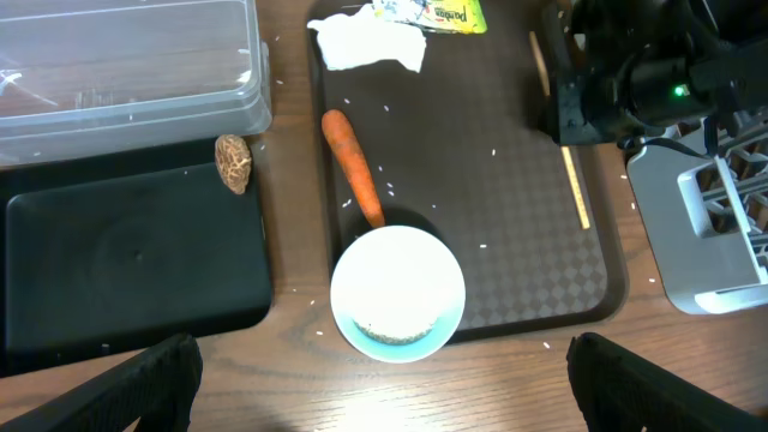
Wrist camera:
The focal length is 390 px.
[INFO] estimated width of the bowl: 4.7 inches
